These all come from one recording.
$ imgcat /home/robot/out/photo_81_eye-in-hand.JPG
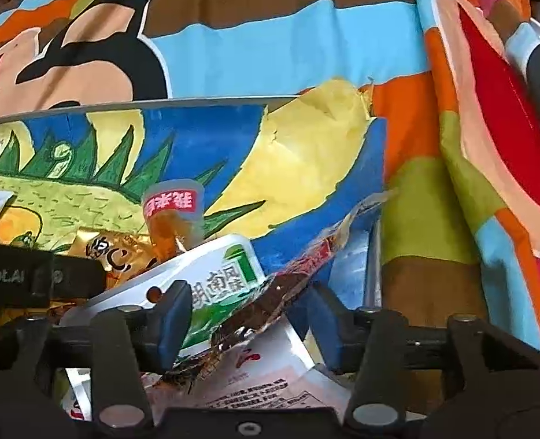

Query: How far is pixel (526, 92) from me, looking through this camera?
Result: 25 cm from the camera.
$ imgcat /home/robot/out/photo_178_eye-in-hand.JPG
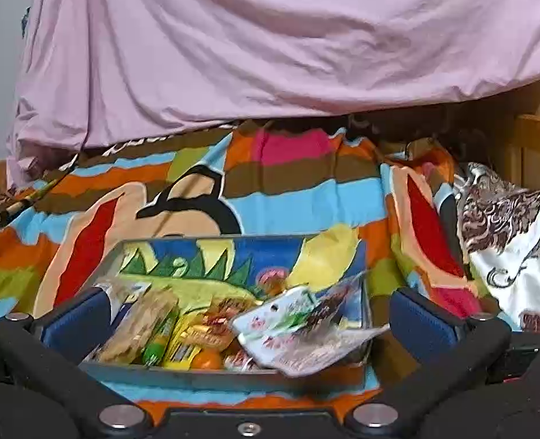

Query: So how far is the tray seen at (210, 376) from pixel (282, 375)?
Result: Roughly 7 cm in a straight line.
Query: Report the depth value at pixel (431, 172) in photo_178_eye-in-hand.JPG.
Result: 68 cm or so.
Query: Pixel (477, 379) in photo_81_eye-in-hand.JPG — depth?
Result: Depth: 7 cm.
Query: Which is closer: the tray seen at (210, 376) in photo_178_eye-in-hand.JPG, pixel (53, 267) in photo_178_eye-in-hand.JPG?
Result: Pretty sure it's the tray seen at (210, 376) in photo_178_eye-in-hand.JPG.
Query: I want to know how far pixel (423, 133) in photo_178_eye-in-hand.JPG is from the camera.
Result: The depth is 84 cm.
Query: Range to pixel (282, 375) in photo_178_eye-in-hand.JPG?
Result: 37 cm from the camera.
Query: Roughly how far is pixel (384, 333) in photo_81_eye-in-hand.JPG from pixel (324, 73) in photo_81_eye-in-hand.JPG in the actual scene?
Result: Estimated: 27 cm.
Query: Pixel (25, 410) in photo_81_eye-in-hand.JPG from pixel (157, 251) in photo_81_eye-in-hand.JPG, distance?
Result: Straight line: 15 cm.
